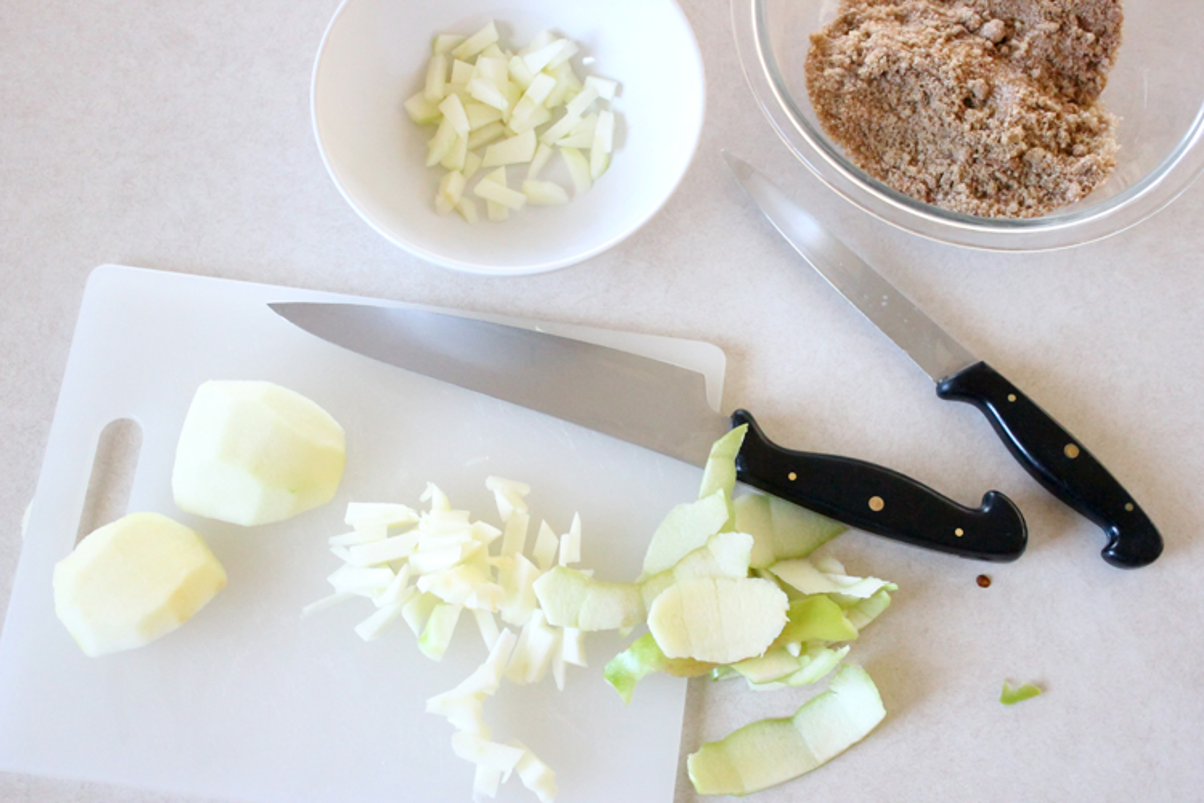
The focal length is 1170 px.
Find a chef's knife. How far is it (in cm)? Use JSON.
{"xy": [657, 418], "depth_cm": 50.2}
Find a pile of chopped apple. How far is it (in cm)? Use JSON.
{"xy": [511, 121], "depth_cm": 50.1}
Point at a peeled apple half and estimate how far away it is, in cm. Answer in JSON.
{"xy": [134, 583], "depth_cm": 47.2}
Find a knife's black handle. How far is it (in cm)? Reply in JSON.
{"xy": [880, 500], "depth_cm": 48.4}
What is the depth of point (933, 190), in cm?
47.6
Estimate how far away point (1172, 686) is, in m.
0.51
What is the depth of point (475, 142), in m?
0.51
